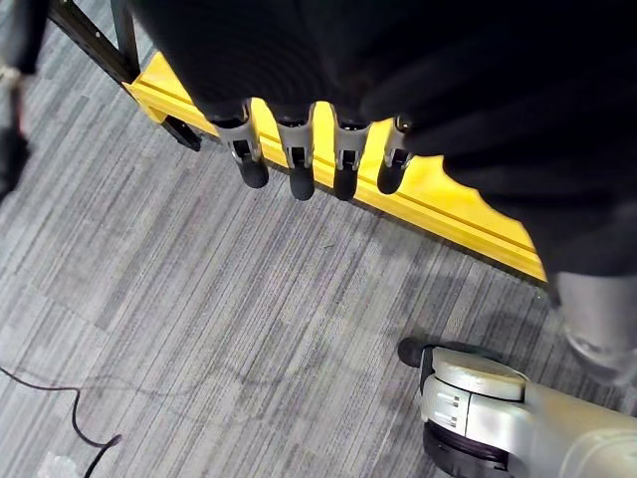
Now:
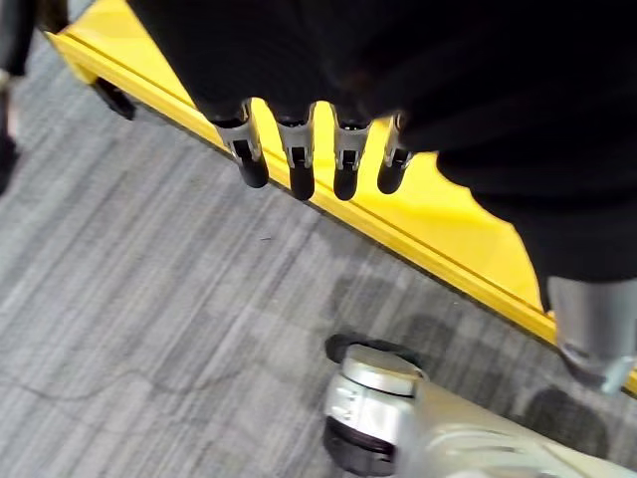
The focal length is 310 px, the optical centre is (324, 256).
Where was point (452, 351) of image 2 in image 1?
[540, 349]
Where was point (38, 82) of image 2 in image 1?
[117, 127]
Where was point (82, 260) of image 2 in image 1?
[170, 281]
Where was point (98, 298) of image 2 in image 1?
[187, 313]
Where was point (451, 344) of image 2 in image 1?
[538, 342]
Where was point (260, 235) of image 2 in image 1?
[322, 243]
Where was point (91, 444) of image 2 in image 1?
[192, 445]
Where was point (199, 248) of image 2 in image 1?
[268, 261]
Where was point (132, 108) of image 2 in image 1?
[198, 139]
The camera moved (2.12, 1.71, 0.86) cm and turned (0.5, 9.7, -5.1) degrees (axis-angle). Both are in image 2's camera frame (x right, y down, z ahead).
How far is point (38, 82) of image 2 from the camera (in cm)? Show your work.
Same point in image 1: (117, 127)
Lens distortion: small
With the camera's turn undone = (117, 127) rotated by (-0.5, -9.7, 5.1) degrees = (47, 89)
Shift in x = 47 - 38 = 9 px, too small to triangulate
Depth: about 66.3 cm
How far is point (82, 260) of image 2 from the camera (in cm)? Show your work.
Same point in image 1: (170, 281)
Lens distortion: small
With the camera's turn undone = (170, 281) rotated by (-0.5, -9.7, 5.1) degrees = (96, 269)
Shift in x = 96 - 82 = 14 px
Pixels from centre = 96 - 324 = -228 px
Depth = (focal length * move right - pixels from centre * move ahead) / shift = (310 * 2.12 - (-228) * 0.86) / 14 = (657.2 - (-196.08)) / 14 = 853.28 / 14 = 60.9 cm
